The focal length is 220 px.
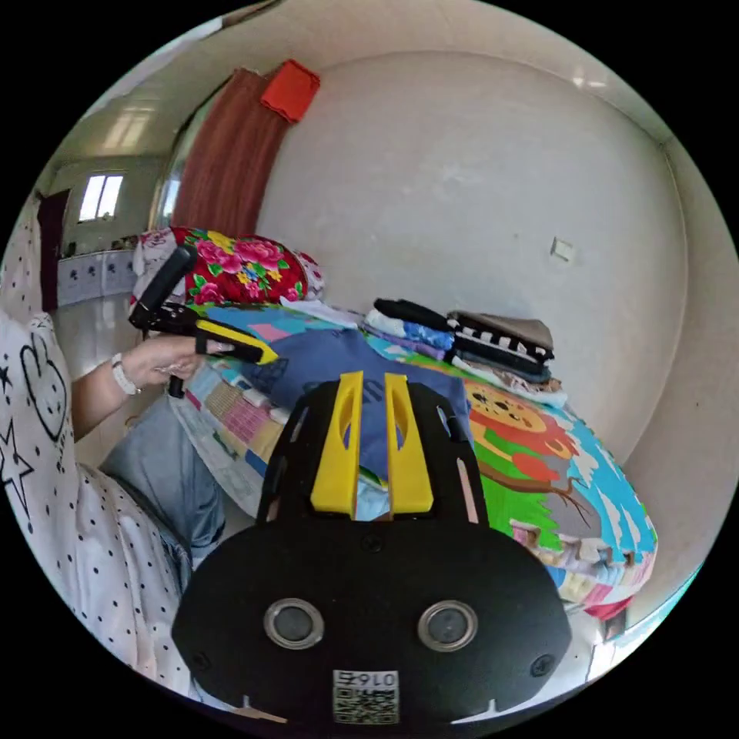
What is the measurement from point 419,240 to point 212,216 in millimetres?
1465

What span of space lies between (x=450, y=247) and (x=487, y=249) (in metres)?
0.21

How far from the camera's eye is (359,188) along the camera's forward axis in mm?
1108

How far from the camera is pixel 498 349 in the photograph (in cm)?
76.5

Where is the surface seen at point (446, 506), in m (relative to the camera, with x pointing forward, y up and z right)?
(0.057, -0.040, 0.022)

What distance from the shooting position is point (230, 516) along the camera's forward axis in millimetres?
560

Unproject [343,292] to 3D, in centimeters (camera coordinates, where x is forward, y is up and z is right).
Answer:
(139.6, 56.2, -19.5)

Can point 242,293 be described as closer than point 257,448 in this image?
No

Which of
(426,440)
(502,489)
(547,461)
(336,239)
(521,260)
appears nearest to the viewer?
(426,440)

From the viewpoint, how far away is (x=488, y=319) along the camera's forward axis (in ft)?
2.77

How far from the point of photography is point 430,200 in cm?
99.7

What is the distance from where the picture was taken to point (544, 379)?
71.1 cm

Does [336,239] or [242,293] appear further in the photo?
[336,239]

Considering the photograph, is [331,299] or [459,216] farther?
[331,299]

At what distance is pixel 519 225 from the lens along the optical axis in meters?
0.86

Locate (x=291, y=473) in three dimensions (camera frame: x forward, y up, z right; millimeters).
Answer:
(66, -33, -28)

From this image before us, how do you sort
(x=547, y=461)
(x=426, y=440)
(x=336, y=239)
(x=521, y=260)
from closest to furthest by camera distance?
1. (x=426, y=440)
2. (x=547, y=461)
3. (x=521, y=260)
4. (x=336, y=239)

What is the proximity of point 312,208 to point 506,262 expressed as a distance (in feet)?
4.43

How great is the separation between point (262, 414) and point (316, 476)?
31.8 centimetres

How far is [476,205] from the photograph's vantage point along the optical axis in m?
0.91

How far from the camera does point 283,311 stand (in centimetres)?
93.6

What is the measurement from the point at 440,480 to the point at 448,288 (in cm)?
127.7

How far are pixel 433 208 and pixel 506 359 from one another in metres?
0.96
